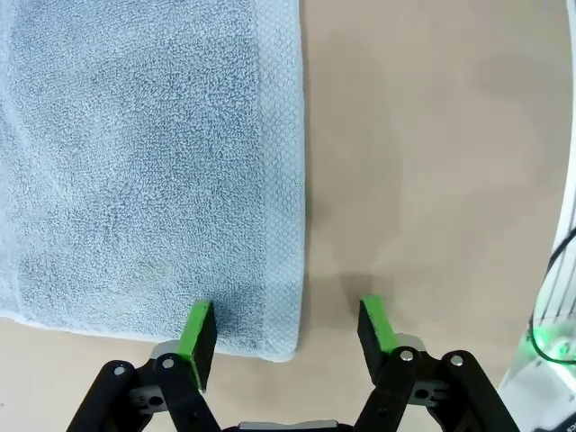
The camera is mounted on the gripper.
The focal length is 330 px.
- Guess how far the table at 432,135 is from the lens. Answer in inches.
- The depth is 5.0 inches.
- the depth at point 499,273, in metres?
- It's about 0.145 metres away.
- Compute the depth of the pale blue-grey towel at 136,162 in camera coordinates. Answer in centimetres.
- Roughly 13.4 centimetres from the viewpoint.
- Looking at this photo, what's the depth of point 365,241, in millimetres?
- That's 142 millimetres.
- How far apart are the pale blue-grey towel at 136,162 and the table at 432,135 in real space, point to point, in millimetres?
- Estimated: 130 millimetres.
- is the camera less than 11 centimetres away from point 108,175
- No.
